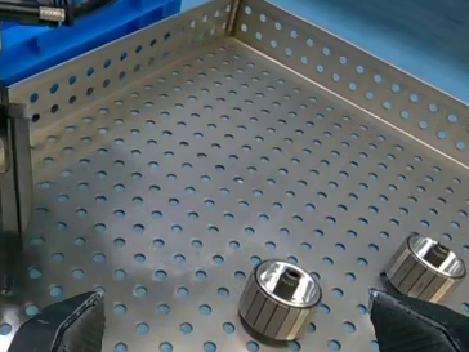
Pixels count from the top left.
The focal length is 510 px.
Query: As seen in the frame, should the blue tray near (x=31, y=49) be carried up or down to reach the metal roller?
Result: Down.
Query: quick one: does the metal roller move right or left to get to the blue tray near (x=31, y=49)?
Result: Left.
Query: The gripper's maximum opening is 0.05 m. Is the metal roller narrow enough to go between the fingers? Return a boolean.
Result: True
